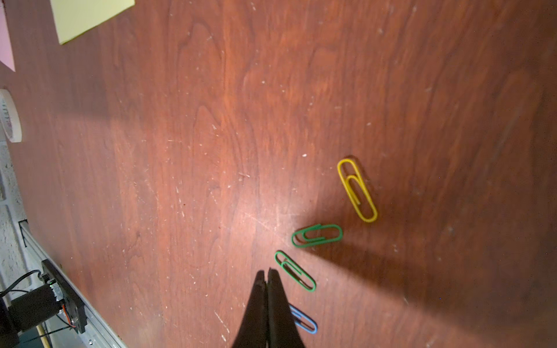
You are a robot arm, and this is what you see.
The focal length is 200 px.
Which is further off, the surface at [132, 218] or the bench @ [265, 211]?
The surface at [132, 218] is more distant.
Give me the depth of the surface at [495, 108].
Maybe 62mm.
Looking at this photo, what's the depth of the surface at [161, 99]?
Roughly 143mm.
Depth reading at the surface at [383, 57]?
Depth: 74mm.
